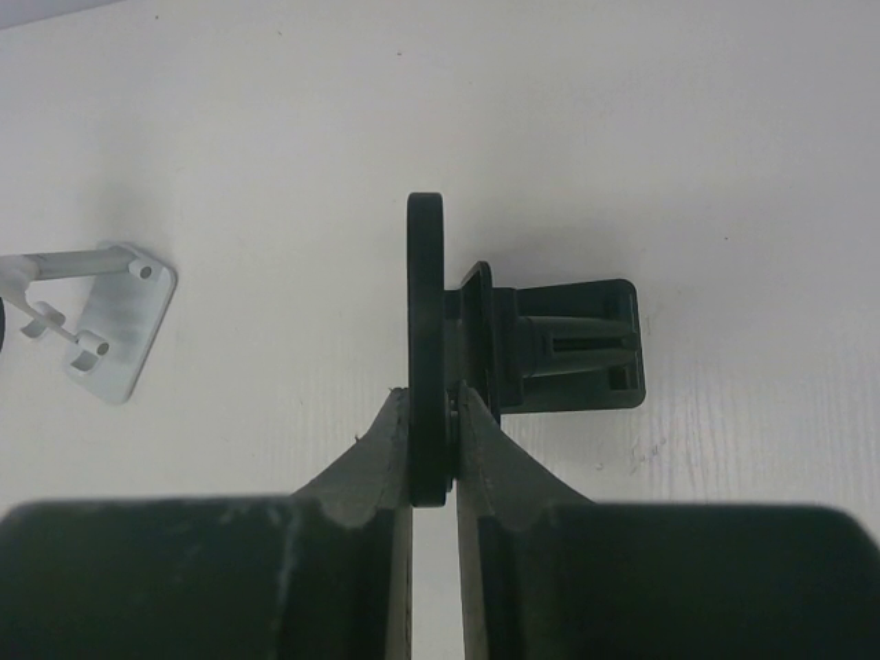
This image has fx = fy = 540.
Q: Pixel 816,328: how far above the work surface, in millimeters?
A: 0mm
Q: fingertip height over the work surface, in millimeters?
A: 168mm
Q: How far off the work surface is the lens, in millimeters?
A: 312mm
